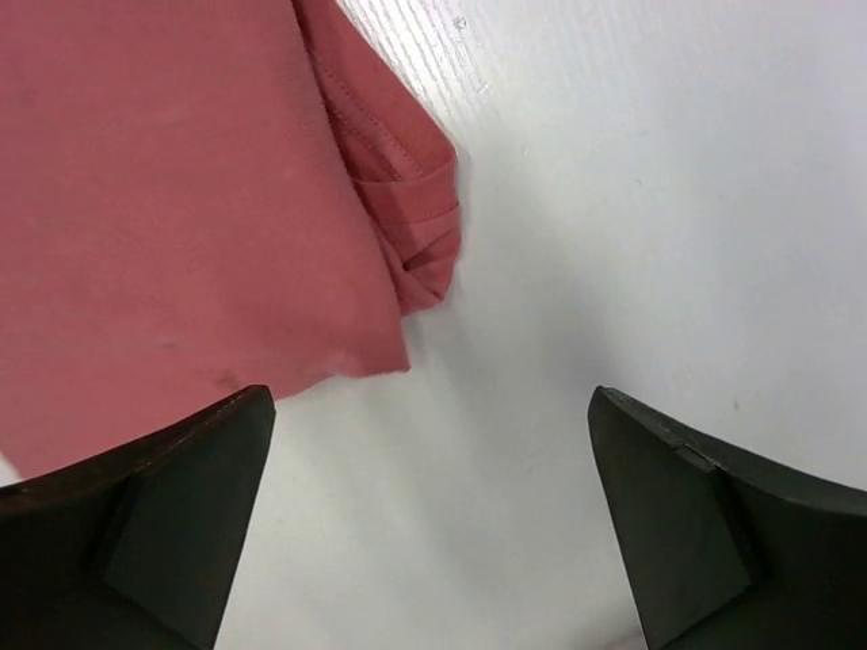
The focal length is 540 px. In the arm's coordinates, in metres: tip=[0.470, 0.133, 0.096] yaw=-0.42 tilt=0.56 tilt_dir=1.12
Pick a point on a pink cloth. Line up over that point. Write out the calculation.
Pink cloth: at (230, 203)
Going straight down, the gripper lands at: (427, 312)
Error right in the image ~ -0.075 m
Error up in the image ~ 0.048 m
Image right, in the arm's axes = (cos(yaw), sin(yaw)) = (cos(-0.42), sin(-0.42)) = (0.913, -0.408)
Image up, in the arm's axes = (-sin(yaw), cos(yaw)) = (0.408, 0.913)
Move = error right * image right + error up * image up = -0.075 * (0.913, -0.408) + 0.048 * (0.408, 0.913) = (-0.049, 0.074) m
Goal = tip + move = (0.470, 0.133) + (-0.049, 0.074) = (0.421, 0.207) m
Length of the move = sqrt((-0.049)**2 + 0.074**2) = 0.089 m
Lined up already (within 0.02 m)? 0.089 >= 0.02, so no
